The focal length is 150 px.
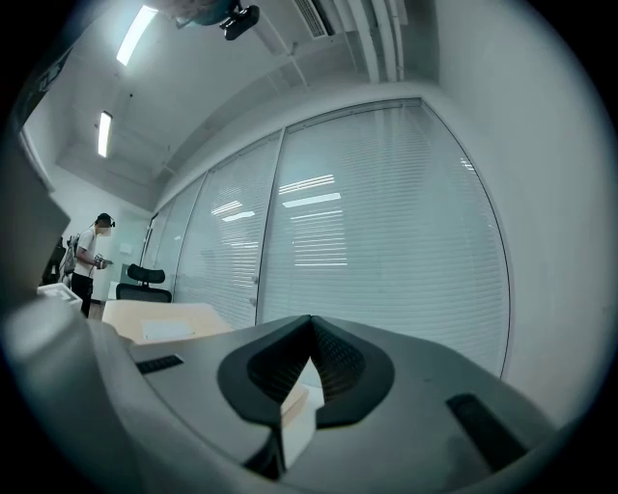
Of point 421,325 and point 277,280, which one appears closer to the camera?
point 421,325

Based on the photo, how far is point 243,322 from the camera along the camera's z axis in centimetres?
66.3

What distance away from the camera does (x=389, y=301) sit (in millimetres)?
462

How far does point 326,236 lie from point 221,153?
5.588 ft

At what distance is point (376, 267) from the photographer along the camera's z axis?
515 millimetres

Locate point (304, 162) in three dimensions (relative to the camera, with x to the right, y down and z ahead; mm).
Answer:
(-29, -502, 816)

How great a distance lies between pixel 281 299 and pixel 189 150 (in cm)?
341.4

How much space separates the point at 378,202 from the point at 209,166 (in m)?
1.93

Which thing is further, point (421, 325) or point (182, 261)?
point (182, 261)

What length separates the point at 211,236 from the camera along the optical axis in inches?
39.15

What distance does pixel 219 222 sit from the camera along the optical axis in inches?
39.43

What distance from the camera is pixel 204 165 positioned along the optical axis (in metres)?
1.56

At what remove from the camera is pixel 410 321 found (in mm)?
413

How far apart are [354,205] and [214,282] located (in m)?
0.95

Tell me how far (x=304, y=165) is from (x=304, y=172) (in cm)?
5.7

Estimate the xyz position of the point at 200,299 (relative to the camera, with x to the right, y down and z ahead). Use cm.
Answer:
(-78.6, 39.4, 87.0)

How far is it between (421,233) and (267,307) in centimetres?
73.1

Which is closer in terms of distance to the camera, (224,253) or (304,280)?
(304,280)

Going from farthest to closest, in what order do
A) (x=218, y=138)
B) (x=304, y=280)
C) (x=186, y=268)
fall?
(x=218, y=138) → (x=186, y=268) → (x=304, y=280)

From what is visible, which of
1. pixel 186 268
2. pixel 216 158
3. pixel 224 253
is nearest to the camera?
pixel 224 253

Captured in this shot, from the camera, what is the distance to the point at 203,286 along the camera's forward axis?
88.9cm

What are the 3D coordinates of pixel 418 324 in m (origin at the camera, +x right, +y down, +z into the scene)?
(0.378, 0.277, 0.398)

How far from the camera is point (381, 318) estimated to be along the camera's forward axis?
0.46 metres
